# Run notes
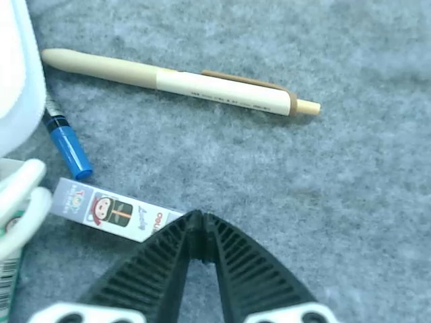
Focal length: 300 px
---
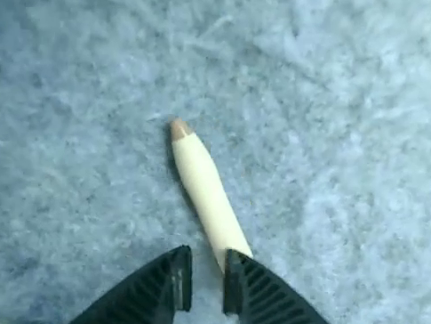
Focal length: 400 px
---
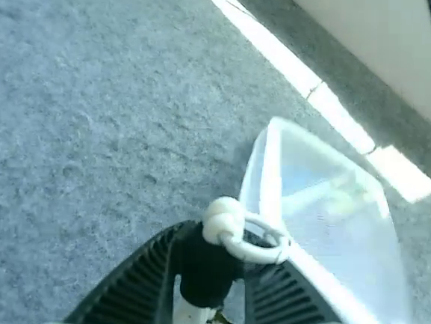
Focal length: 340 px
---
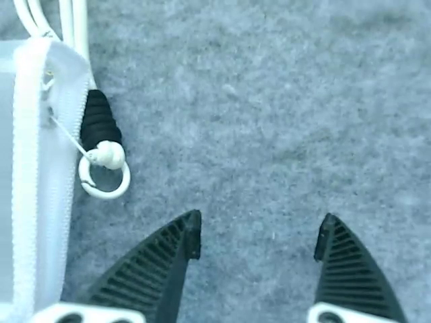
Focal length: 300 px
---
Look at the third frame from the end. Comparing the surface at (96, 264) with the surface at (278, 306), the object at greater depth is the surface at (96, 264).
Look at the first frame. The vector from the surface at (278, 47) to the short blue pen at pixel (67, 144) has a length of 0.112 m.
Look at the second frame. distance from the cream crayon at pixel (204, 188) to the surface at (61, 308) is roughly 0.064 m
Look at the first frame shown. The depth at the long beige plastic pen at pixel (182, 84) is 0.144 m.
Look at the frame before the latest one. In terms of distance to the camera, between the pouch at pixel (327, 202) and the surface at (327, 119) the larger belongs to the surface at (327, 119).
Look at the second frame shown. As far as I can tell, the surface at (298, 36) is 0.116 m from the camera.
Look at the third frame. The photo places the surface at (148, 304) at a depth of 0.086 m.
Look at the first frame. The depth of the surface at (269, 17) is 0.158 m.
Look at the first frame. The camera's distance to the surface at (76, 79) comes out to 0.158 m.
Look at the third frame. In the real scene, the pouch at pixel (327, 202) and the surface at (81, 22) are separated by 0.276 m, point to point.
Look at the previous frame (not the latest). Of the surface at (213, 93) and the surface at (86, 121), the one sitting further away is the surface at (213, 93).
